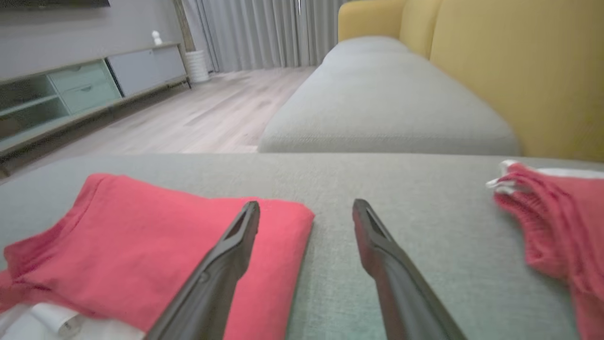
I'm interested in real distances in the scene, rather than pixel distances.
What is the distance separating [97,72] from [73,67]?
0.174 m

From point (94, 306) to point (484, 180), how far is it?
35.9cm

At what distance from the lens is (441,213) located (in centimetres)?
21.0

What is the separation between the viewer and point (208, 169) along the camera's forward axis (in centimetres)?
33.0

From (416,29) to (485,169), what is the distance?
1663 mm

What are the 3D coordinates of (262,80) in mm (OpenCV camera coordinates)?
(-490, -1320, 2813)

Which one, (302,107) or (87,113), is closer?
(302,107)

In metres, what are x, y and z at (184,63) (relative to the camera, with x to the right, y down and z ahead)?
(-1.351, -1.431, 2.617)

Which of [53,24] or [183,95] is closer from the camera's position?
[53,24]

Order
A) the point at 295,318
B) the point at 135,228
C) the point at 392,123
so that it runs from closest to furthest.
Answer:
the point at 295,318 < the point at 135,228 < the point at 392,123

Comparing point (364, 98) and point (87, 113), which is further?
point (87, 113)

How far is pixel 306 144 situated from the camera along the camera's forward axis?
501 millimetres

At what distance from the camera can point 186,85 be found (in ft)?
9.897

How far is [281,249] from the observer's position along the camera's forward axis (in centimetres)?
16.1

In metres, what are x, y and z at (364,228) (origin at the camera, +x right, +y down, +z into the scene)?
(0.024, 0.016, 0.091)

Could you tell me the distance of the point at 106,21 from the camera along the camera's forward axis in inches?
81.44

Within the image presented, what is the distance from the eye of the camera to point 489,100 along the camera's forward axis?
0.598 meters

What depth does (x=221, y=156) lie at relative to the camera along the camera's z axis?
0.385 metres

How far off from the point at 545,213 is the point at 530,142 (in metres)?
0.420

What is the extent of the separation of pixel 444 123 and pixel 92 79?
93.76 inches

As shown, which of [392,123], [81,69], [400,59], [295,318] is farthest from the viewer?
[81,69]

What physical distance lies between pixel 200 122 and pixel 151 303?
1.801 m

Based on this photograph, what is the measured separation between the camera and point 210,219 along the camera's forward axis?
179mm
